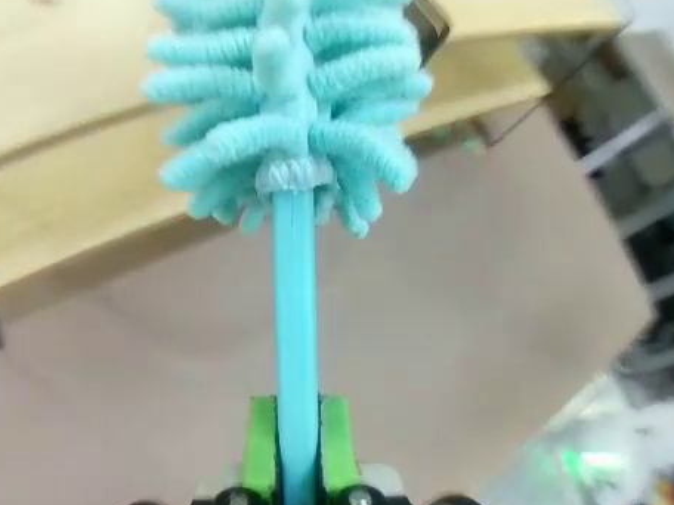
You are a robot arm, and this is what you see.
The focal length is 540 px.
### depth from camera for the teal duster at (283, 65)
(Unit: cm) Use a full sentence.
From the lens, the teal duster at (283, 65) is about 11.1 centimetres away.

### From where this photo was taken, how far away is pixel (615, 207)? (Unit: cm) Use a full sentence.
The camera sees pixel (615, 207) at a depth of 237.3 centimetres.

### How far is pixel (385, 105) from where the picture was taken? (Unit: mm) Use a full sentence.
In this image, the depth of pixel (385, 105) is roughly 129 millimetres.

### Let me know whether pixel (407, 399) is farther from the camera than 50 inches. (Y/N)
N

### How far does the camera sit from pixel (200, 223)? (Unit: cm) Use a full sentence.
In this image, the depth of pixel (200, 223) is roughly 64.5 centimetres.

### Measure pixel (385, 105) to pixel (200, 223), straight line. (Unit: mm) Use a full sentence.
The real-world distance between pixel (385, 105) and pixel (200, 223) is approximately 546 millimetres.

